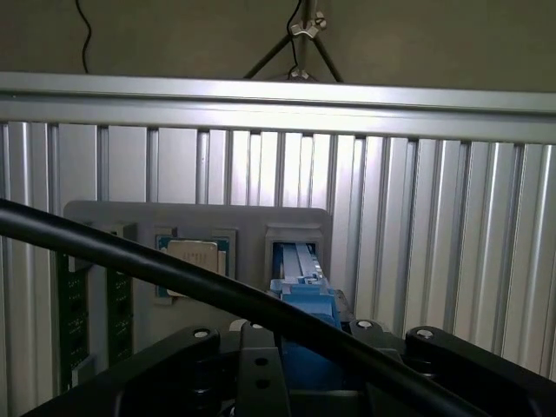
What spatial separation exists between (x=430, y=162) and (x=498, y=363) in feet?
0.662

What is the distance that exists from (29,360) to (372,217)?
0.306 meters

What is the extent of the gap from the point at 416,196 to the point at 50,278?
30.1 cm

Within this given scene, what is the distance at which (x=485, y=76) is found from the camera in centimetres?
109.5

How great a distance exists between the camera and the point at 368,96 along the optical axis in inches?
10.17

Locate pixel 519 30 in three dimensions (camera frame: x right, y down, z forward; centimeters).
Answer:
(78.0, -58.7, 109.3)

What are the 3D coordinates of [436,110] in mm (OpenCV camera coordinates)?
(122, -78, 260)

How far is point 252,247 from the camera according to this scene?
258 millimetres

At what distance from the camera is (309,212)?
261 millimetres

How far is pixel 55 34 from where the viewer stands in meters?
1.087

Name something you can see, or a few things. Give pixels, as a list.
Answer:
- black cable (173, 274)
- blue carrier (304, 302)

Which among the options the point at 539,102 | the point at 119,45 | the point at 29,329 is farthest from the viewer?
the point at 119,45

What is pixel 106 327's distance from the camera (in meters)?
0.252

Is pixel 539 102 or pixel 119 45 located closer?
pixel 539 102

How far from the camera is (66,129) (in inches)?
10.42

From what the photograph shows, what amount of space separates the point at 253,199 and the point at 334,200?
6.3 cm

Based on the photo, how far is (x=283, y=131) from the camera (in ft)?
0.863

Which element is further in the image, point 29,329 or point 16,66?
point 16,66
